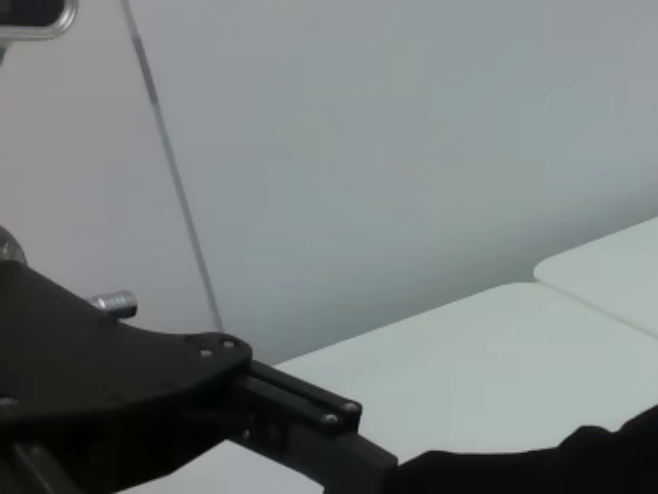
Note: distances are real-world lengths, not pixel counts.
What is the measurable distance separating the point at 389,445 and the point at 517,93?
326 millimetres

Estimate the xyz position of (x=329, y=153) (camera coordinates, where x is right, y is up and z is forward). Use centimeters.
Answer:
(0.0, 6.6, 81.4)

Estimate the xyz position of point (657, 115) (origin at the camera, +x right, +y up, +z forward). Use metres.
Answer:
(0.257, 0.103, 0.880)

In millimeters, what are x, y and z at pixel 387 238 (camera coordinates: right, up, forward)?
(43, 6, 845)

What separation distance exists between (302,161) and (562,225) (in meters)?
0.219

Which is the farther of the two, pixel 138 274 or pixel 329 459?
pixel 138 274

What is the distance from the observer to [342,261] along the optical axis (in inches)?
33.10

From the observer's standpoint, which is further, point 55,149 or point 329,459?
point 55,149

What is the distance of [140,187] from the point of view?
78.6 cm

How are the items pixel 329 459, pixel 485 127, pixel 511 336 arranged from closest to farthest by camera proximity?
pixel 329 459
pixel 511 336
pixel 485 127

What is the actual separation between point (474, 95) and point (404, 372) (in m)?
0.230

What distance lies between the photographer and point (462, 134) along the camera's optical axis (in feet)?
2.750

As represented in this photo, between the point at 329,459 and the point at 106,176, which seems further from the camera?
the point at 106,176

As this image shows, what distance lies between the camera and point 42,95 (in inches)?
29.63

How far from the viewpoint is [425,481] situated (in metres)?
0.568

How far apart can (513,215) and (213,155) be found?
236mm

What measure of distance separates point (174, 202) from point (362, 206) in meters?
0.135

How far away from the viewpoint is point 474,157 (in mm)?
846

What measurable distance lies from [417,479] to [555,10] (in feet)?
1.339

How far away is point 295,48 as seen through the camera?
786 mm

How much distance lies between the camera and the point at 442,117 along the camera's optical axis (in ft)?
2.723

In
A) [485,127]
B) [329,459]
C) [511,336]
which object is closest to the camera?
[329,459]

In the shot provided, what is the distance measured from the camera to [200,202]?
31.51 inches
